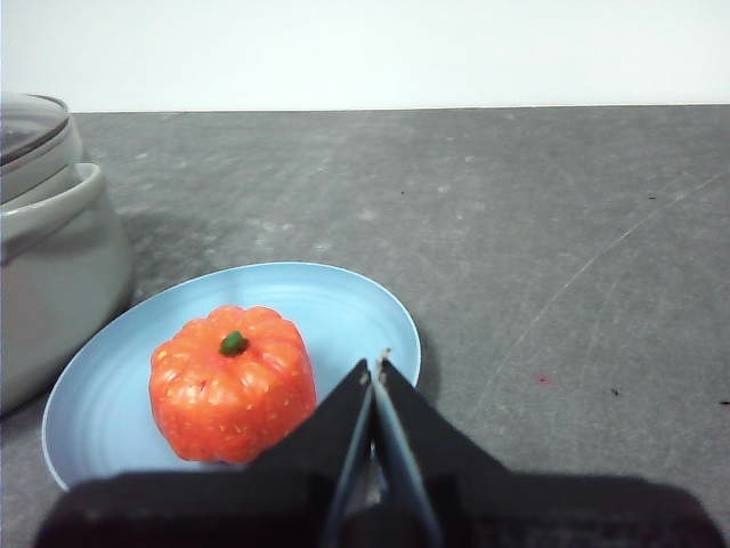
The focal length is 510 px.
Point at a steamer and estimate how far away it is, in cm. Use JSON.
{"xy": [51, 275], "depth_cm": 28.0}
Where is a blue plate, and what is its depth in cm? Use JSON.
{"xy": [332, 309], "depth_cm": 34.8}
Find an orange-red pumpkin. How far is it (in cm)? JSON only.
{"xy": [230, 383], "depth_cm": 23.0}
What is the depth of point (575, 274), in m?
0.37
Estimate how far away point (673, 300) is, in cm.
33.5
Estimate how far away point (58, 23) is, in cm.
82.0
